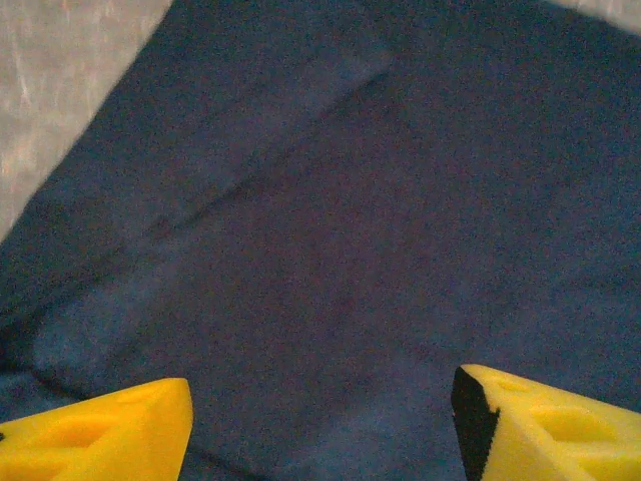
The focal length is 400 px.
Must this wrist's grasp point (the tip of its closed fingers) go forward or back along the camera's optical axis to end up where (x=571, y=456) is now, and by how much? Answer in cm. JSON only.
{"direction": "back", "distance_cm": 3.9}

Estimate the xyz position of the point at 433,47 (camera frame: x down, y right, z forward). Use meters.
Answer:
(-0.090, 0.054, 0.181)

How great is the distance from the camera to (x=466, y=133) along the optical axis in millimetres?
189

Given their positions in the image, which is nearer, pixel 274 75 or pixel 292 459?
pixel 274 75

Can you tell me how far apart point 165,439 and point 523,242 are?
186mm

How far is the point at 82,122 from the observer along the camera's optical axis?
17.7 cm

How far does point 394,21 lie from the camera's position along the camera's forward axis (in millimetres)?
178

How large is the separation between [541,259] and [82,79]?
0.24m

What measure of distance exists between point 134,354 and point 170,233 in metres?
0.06

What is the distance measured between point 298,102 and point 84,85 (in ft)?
0.31

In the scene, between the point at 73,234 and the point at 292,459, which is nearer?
the point at 73,234

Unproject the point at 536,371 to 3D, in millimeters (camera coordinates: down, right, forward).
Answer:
(70, 120, 212)

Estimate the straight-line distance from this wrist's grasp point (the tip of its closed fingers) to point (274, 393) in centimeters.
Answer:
12.2

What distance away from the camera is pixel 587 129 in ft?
0.63

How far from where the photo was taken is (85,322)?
0.629 feet

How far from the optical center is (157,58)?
0.17 metres

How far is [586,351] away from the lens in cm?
21.2

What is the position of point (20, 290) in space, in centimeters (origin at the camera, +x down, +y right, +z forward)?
(2.3, -14.1, 18.7)

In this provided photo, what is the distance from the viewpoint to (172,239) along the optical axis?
7.40 inches

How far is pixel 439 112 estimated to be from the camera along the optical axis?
7.33 inches

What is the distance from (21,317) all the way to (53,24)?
0.14m

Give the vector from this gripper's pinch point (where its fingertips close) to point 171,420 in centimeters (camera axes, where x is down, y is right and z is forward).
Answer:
(0.3, -3.2, -1.0)

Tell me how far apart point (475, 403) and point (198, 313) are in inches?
5.78

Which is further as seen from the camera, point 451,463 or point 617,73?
point 451,463

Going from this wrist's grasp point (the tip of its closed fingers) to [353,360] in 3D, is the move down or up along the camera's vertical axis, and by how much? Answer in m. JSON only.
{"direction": "down", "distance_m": 0.027}
